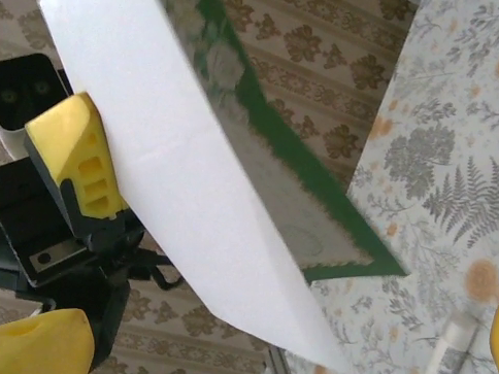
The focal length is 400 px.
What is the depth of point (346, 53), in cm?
75.8
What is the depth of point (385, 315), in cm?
50.5
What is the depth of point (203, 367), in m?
0.805
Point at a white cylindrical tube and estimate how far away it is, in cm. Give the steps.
Location: (454, 342)
Endpoints: (431, 357), (459, 369)
Apparent span = √((459 - 431)² + (369 - 357)²) = 30 px
Real span ≈ 2.6 cm
Distance = focal length × real span / apparent span = 400 × 2.6 / 30 = 34.7 cm
